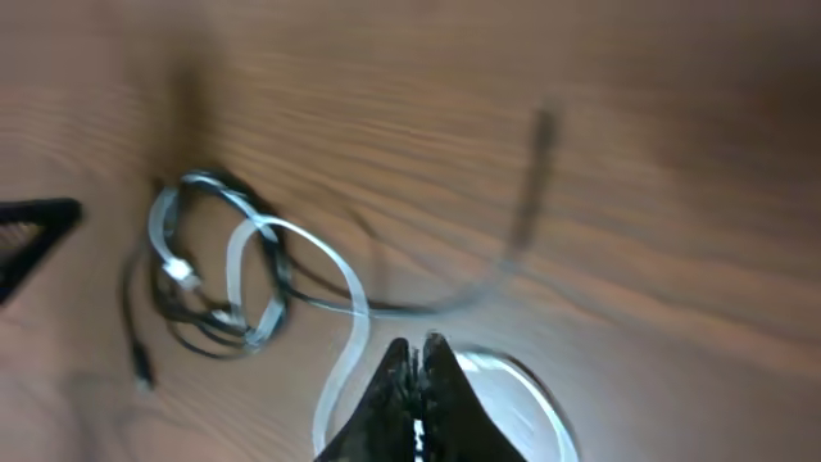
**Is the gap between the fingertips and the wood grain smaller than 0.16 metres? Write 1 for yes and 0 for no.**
0

